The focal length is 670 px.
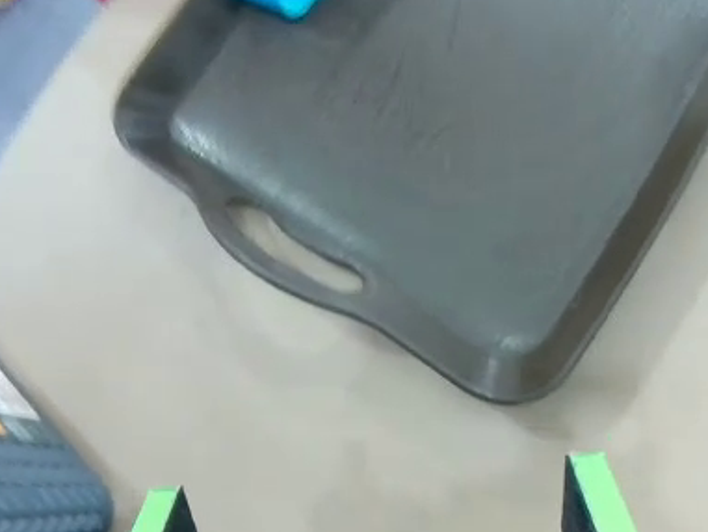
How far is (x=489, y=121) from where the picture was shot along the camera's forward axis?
0.327 metres

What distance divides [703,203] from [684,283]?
4.0 centimetres

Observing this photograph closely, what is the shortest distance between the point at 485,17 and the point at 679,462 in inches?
9.51

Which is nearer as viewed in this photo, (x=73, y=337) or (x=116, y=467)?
(x=116, y=467)

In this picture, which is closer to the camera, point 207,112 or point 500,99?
point 500,99

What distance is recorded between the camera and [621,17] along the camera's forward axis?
31.9 centimetres

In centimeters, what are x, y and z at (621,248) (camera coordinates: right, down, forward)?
(11.9, -0.9, 28.4)

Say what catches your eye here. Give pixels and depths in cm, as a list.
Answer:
- tray [515, 125]: 32.3 cm

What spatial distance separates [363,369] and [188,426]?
0.101m

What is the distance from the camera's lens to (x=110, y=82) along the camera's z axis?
16.26 inches

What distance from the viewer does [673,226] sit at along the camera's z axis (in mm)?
295

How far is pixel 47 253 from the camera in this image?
39.8cm

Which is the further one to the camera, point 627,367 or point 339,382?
point 339,382

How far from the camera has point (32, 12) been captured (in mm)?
1836

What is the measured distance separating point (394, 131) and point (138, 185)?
0.158 metres

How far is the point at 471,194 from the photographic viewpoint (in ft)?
1.057

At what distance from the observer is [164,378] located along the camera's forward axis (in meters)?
0.354

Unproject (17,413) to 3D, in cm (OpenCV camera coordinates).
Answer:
(-19.0, 8.2, 34.3)
